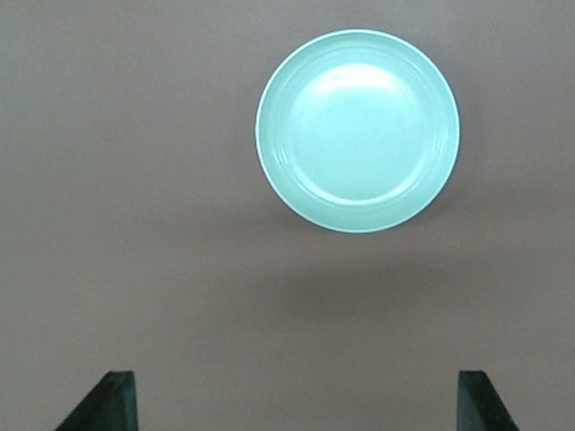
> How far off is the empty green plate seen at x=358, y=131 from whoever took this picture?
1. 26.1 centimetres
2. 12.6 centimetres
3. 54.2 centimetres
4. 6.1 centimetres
3.
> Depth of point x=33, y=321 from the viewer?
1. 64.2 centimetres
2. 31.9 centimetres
1.
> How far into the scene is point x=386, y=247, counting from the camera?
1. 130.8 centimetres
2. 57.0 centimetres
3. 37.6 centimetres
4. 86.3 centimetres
2.
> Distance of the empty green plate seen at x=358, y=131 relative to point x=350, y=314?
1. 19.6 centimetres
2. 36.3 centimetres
1.
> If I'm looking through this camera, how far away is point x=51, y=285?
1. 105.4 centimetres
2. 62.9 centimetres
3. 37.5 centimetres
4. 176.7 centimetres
2.
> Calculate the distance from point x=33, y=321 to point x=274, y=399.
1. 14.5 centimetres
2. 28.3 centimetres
2.
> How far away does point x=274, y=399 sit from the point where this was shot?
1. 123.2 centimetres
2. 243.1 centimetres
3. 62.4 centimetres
3.
